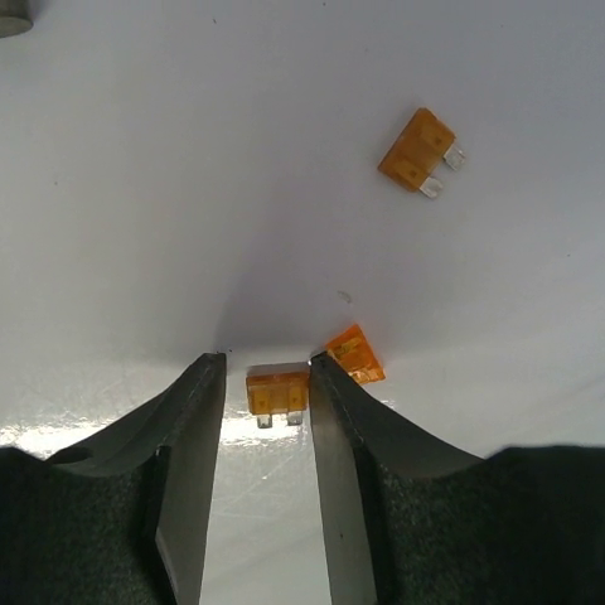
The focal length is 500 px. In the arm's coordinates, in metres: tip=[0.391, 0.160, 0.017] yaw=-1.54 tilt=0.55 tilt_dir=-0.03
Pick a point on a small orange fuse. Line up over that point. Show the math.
Small orange fuse: pixel (276, 390)
Spot straight below the gripper: (257, 361)
Gap right in the picture: about 0.006 m
Gap up in the picture: about -0.008 m
Picture right, in the arm's axes = (cos(yaw), sin(yaw)) = (cos(-1.54), sin(-1.54)) = (0.031, -1.000)
Picture up, in the arm's axes = (-sin(yaw), cos(yaw)) = (1.000, 0.031)
Move = gap right * picture right + gap up * picture up = 0.006 * (0.031, -1.000) + (-0.008) * (1.000, 0.031) = (-0.008, -0.006) m
Goal = tip + move = (0.391, 0.160) + (-0.008, -0.006) = (0.383, 0.154) m
Distance to move = sqrt((-0.008)^2 + (-0.006)^2) = 0.010 m
Already lined up (within 0.02 m)? 0.010 < 0.02, so yes
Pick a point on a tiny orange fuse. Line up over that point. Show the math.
Tiny orange fuse: pixel (425, 144)
Spot straight below the gripper: (257, 361)
Gap right in the picture: about 0.046 m
Gap up in the picture: about 0.063 m
Picture right, in the arm's axes = (cos(yaw), sin(yaw)) = (cos(-1.54), sin(-1.54)) = (0.031, -1.000)
Picture up, in the arm's axes = (-sin(yaw), cos(yaw)) = (1.000, 0.031)
Move = gap right * picture right + gap up * picture up = 0.046 * (0.031, -1.000) + 0.063 * (1.000, 0.031) = (0.064, -0.044) m
Goal = tip + move = (0.391, 0.160) + (0.064, -0.044) = (0.455, 0.116) m
Distance to move = sqrt(0.064^2 + (-0.044)^2) = 0.078 m
Already lined up (within 0.02 m)? 0.078 >= 0.02, so no
